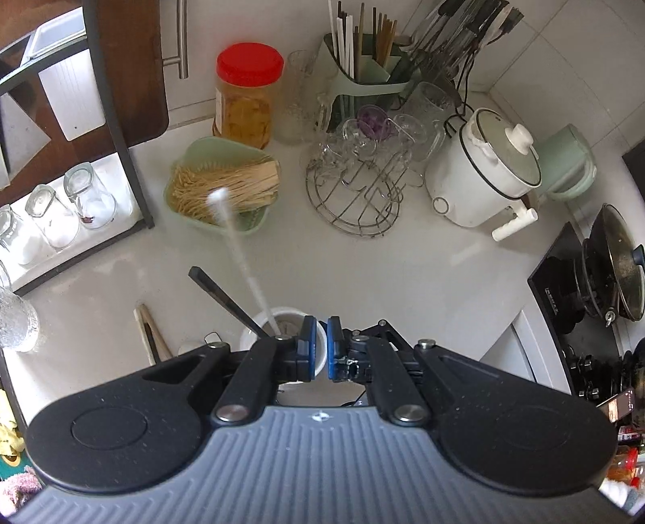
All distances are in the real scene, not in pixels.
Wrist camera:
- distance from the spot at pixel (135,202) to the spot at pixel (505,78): 118 centimetres
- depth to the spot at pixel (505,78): 81 centimetres
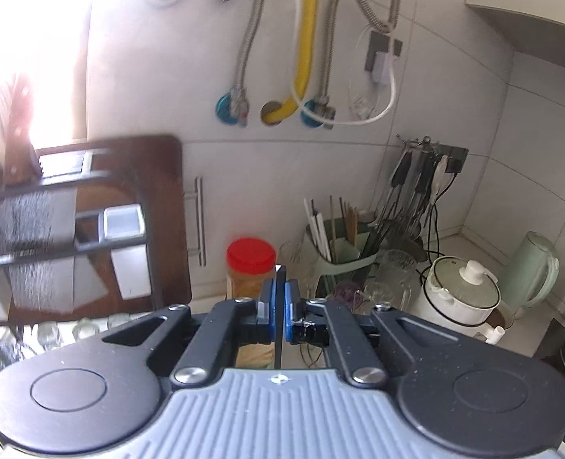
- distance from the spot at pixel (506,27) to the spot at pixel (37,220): 114 centimetres
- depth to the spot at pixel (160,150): 42 centimetres
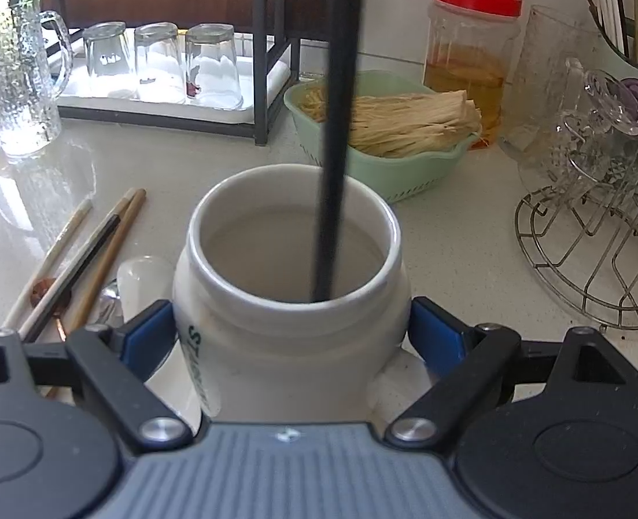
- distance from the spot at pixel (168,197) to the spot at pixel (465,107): 24 centimetres
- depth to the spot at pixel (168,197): 33 centimetres
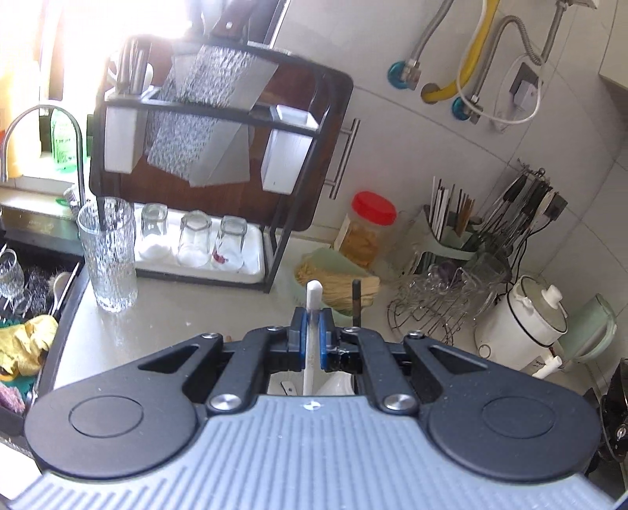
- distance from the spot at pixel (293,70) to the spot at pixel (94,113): 30 centimetres
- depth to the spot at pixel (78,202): 43 centimetres
